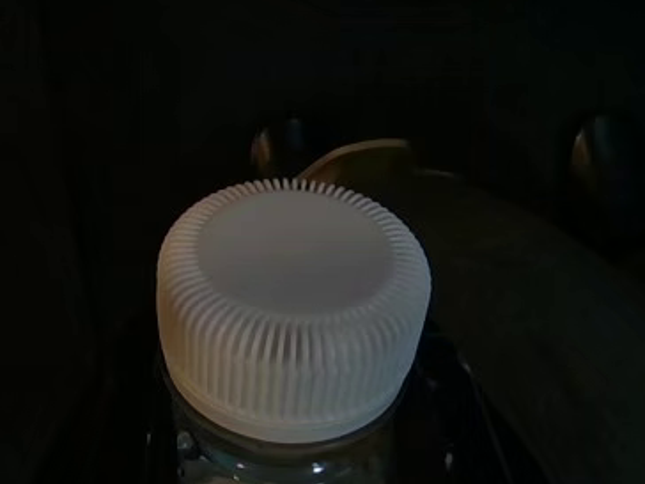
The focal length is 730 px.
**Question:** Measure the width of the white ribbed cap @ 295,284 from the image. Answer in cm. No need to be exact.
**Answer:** Roughly 3 centimetres.

